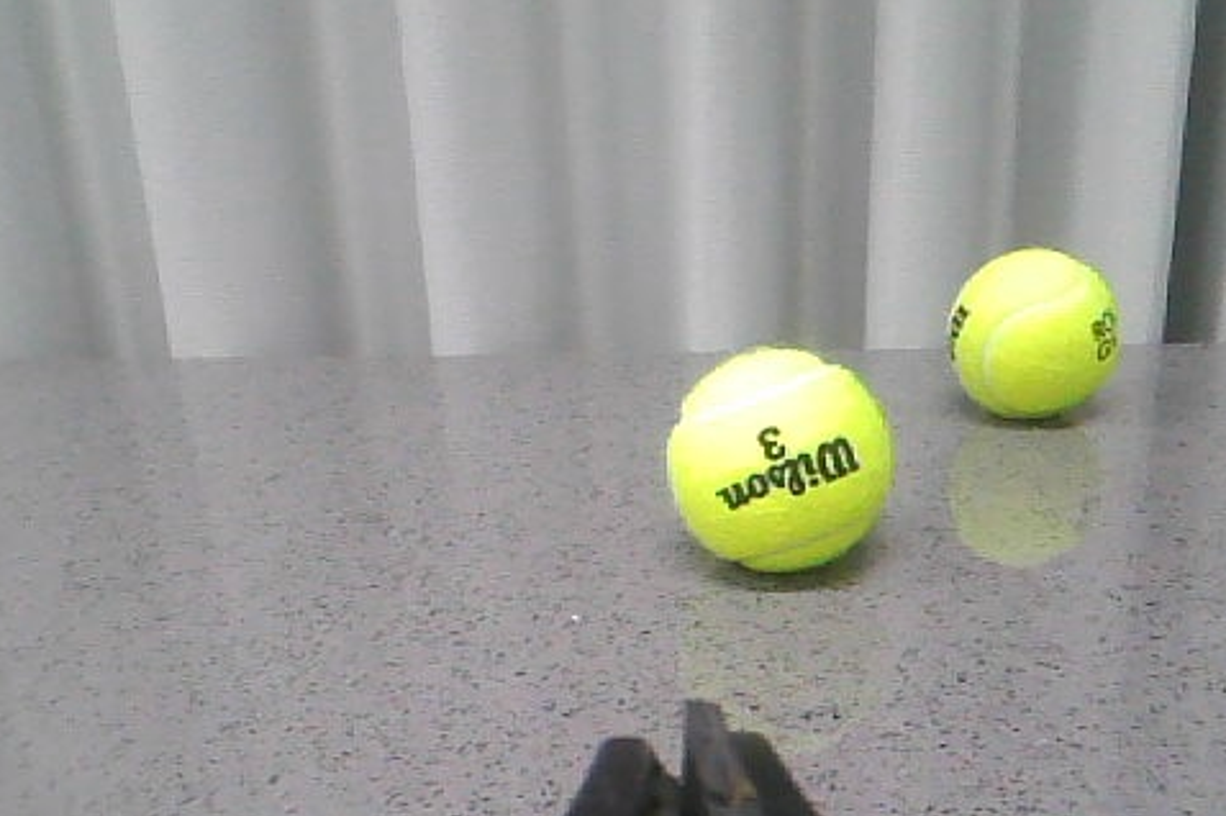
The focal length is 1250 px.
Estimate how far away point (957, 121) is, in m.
0.620
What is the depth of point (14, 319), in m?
0.736
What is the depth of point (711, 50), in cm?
61.1
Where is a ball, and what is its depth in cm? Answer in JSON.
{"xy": [783, 458], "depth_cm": 37.4}
